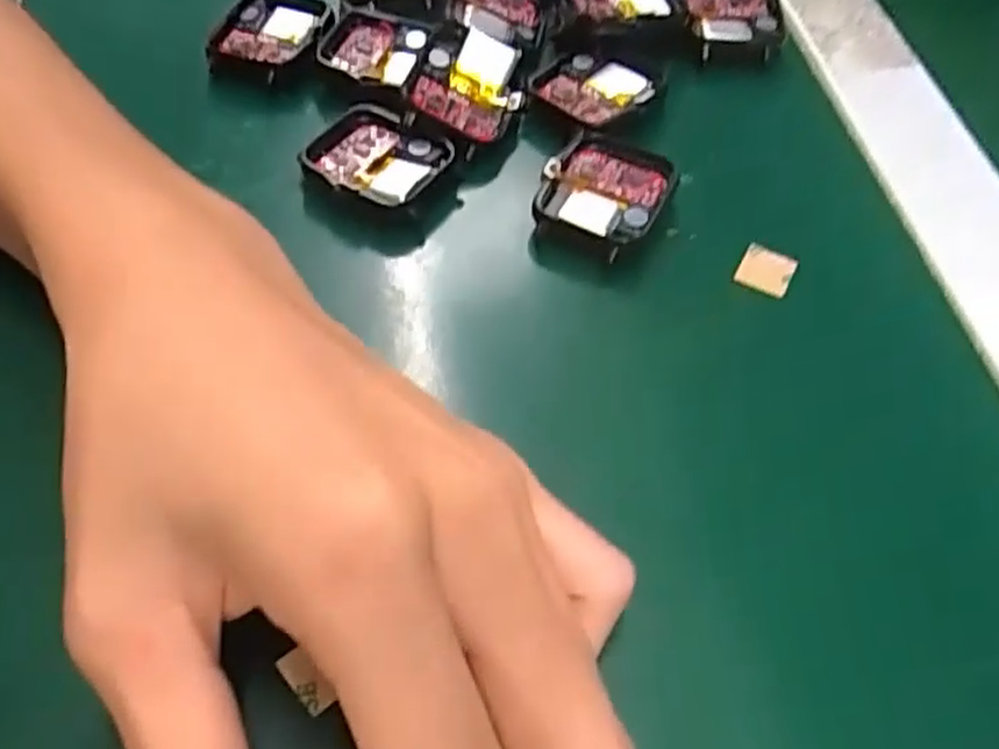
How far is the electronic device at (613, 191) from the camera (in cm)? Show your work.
Edge pixels: (542, 170), (665, 208)
Actual span ≈ 4.0 cm
Span in the image = sqrt((665 - 542)^2 + (208 - 170)^2) = 129 px
Focal length ≈ 820 px
Depth = focal length * actual span / span in the image = 820 * 4.0 / 129 = 25.4 cm
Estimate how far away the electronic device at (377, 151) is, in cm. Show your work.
Edge pixels: (322, 133), (432, 187)
Actual span ≈ 3.9 cm
Span in the image = sqrt((432 - 322)^2 + (187 - 133)^2) = 123 px
Depth = focal length * actual span / span in the image = 820 * 3.9 / 123 = 26.0 cm
